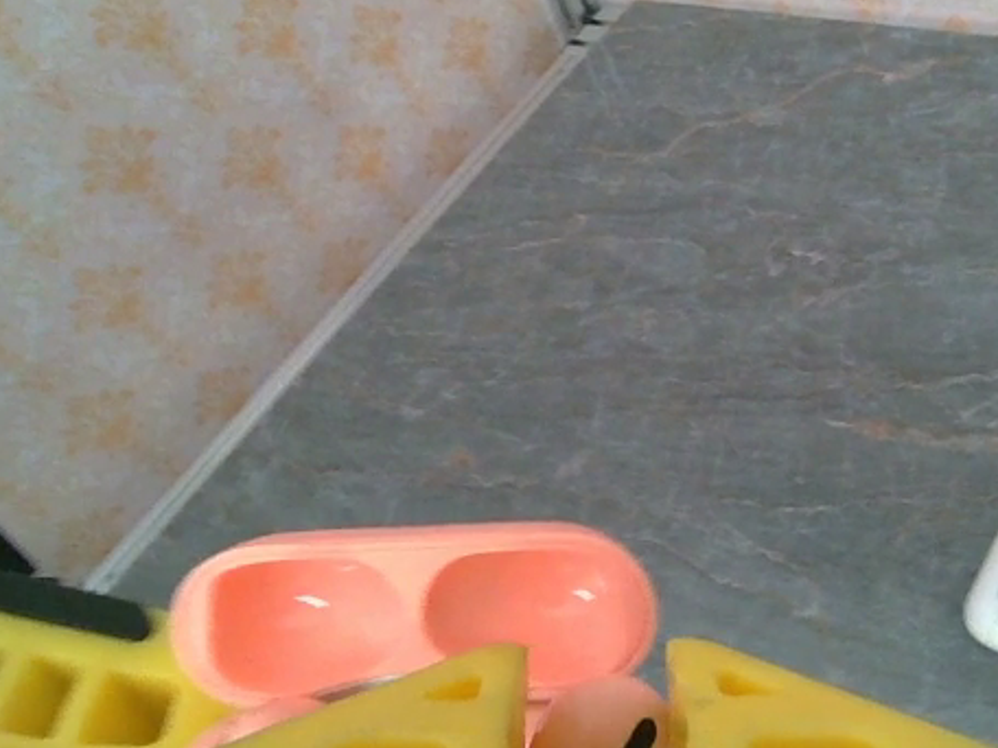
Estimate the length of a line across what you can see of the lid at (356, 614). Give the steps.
Physical size ≈ 6.2 cm
Edges: (171, 619), (654, 608)
Apparent size = √((654 - 171)² + (619 - 608)²) = 483 px
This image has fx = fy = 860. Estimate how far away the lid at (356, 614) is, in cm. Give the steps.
Distance = focal length · physical size / apparent size = 860 · 6.2 / 483 = 11.0 cm
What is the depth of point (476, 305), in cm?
59.7
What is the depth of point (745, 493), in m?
0.442
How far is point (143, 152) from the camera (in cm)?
57.9
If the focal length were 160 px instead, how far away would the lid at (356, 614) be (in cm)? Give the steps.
Distance = focal length · physical size / apparent size = 160 · 6.2 / 483 = 2.1 cm
